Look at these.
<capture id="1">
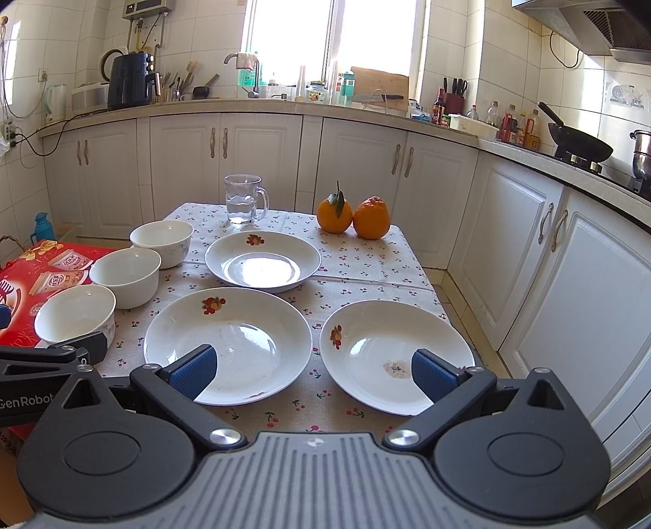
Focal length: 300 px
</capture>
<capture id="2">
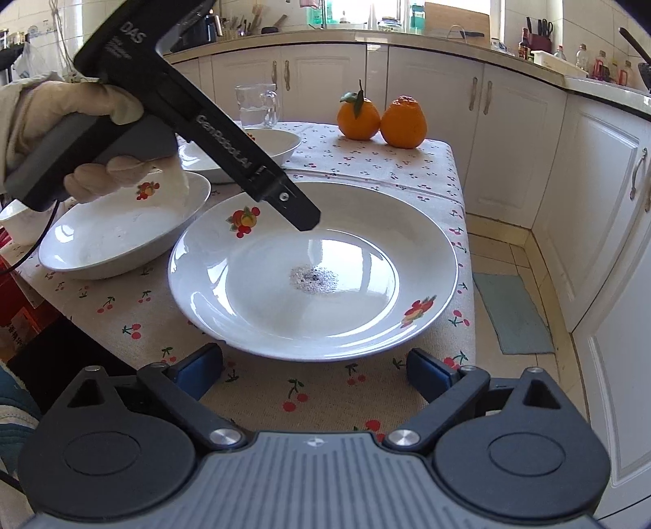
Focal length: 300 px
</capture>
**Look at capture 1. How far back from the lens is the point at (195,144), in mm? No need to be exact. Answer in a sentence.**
Measured from the camera, the point at (195,144) is 1231 mm away.

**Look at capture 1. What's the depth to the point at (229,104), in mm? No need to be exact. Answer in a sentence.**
The point at (229,104) has a depth from the camera of 1110 mm.

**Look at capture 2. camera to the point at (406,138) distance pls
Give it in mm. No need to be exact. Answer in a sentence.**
The camera is separated from the point at (406,138) by 447 mm.

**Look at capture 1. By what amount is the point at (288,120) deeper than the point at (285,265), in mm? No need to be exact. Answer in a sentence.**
The difference in camera distance, the point at (288,120) minus the point at (285,265), is 686 mm.

